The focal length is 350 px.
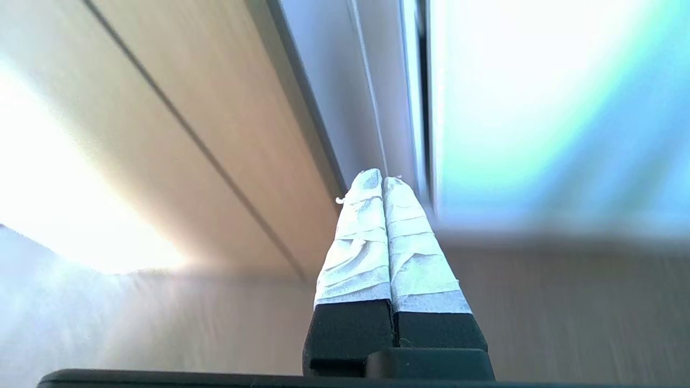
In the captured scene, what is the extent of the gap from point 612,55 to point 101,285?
4.244 ft

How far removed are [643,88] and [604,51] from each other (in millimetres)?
88

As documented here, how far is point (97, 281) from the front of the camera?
1056 mm

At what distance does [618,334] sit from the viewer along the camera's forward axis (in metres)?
0.70

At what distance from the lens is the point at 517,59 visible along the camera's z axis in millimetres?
466

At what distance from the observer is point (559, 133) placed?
55.0 centimetres

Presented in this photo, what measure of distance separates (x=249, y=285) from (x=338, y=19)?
72.1cm

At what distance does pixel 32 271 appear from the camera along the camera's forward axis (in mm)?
1128

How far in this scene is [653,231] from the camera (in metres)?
0.73

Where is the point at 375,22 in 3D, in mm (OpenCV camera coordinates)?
(38, -219, 435)

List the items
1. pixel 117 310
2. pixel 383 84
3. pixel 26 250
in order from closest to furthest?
pixel 383 84, pixel 117 310, pixel 26 250

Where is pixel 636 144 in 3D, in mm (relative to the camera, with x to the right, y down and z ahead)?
(449, -85, 539)

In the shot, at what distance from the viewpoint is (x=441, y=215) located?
828 millimetres

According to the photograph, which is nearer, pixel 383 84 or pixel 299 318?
pixel 383 84

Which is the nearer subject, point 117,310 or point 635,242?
point 635,242

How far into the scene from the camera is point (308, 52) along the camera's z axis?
0.47m

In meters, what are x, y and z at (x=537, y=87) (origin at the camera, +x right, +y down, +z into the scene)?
(0.270, -0.157, 0.492)

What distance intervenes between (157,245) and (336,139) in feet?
1.74

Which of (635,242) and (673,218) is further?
(635,242)

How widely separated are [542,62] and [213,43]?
16.33 inches

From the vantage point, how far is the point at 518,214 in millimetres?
758

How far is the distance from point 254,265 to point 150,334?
372 mm

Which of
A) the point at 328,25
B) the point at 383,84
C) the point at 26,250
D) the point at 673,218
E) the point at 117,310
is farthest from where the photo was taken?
the point at 26,250
